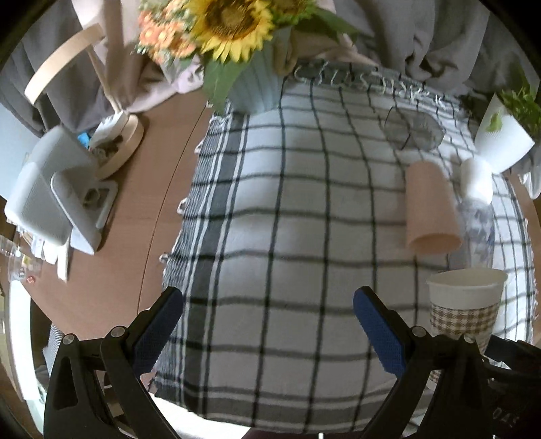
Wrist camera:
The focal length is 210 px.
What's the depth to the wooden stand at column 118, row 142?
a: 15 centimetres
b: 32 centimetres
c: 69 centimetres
b
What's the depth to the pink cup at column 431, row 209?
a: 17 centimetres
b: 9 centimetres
a
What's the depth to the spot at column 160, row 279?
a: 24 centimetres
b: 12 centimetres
a
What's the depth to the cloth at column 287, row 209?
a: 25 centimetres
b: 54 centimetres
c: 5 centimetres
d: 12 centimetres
a
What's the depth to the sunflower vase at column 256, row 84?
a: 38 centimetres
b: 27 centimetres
b
